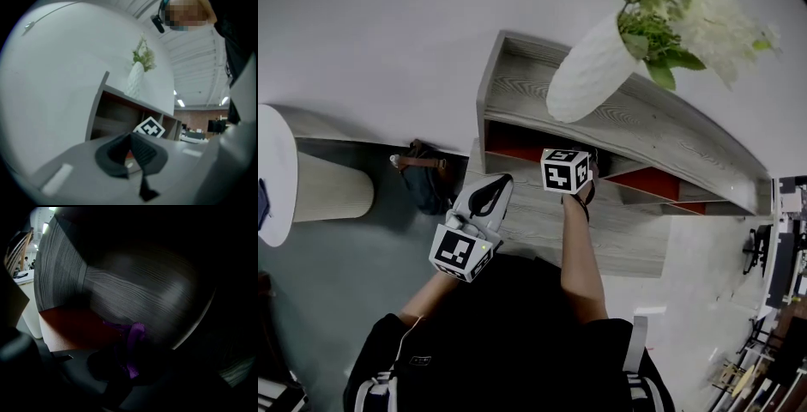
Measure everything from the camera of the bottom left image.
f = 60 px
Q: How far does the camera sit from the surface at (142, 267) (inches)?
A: Roughly 3.6 in from the viewpoint.
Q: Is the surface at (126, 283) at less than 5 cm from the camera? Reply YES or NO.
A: NO
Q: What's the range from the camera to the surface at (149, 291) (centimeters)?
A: The depth is 9.9 cm.
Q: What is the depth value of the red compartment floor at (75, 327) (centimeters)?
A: Roughly 9.7 cm from the viewpoint.
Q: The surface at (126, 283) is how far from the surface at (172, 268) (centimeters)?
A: Around 8.4 cm, point to point.
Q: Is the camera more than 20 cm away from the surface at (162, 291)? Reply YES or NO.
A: NO
